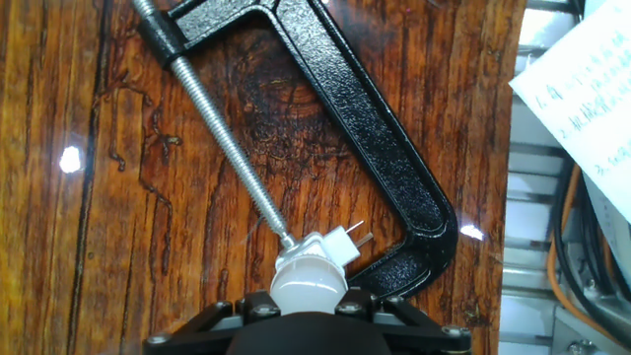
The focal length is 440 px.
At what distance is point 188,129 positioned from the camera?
372mm

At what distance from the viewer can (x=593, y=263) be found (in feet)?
1.177

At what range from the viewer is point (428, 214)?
0.363 meters

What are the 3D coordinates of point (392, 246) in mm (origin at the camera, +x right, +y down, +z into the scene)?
(62, 61, 373)

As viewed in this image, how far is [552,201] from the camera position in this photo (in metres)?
0.375

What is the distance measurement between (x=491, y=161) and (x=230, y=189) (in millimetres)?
220

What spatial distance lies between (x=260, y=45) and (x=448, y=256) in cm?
23.2

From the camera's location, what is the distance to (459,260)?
375mm

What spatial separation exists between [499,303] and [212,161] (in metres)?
0.269

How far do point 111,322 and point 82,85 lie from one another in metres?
0.200

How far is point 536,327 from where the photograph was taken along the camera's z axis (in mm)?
378

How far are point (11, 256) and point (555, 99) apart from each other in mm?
436

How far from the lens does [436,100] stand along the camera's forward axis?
14.64 inches

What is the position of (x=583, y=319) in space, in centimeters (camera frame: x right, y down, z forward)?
(19.8, 11.0, 33.5)

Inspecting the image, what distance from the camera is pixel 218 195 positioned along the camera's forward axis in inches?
14.72

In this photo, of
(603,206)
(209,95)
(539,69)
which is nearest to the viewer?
(539,69)

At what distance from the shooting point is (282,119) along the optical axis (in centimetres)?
37.2

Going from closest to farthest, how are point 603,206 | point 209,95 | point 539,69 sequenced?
point 539,69
point 603,206
point 209,95

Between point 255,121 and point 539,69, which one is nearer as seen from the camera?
point 539,69

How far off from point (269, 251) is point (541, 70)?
0.244m

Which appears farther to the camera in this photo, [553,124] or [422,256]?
[422,256]

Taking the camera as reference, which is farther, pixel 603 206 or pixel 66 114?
pixel 66 114

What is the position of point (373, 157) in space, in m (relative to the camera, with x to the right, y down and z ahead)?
(0.045, -0.013, 0.362)
